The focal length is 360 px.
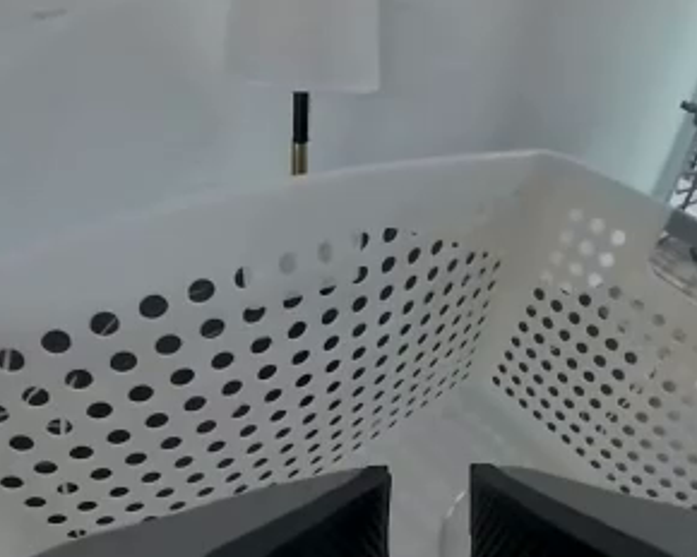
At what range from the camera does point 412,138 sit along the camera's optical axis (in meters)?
0.582

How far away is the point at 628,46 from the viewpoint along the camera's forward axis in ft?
2.205

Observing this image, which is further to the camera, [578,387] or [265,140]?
[265,140]

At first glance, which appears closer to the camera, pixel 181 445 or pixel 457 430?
pixel 181 445

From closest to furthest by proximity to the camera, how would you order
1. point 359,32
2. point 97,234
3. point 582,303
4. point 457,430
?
point 97,234 < point 582,303 < point 457,430 < point 359,32

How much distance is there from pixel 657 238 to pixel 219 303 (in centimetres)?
21.9

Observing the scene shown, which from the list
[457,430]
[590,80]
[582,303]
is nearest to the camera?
[582,303]

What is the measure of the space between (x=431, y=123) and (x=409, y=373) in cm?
49.0

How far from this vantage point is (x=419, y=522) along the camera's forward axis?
0.714 ft

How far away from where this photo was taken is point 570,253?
0.200 m

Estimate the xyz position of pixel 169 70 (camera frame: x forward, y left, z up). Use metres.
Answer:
(0.378, 0.211, 0.232)

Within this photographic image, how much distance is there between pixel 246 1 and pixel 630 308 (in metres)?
0.379

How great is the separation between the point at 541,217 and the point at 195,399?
21.6 centimetres

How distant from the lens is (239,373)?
0.143 metres

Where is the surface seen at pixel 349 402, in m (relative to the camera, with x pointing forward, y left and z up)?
(0.206, 0.001, -0.072)

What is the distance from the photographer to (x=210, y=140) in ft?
1.471

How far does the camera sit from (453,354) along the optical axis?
256 millimetres

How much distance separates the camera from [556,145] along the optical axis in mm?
770

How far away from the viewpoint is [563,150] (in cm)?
79.3

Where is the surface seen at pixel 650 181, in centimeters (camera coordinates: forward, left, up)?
(120.2, -128.3, 44.5)

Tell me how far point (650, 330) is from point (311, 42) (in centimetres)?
34.9

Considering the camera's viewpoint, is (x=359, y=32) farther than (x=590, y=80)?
No

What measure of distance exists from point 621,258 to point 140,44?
0.492 m
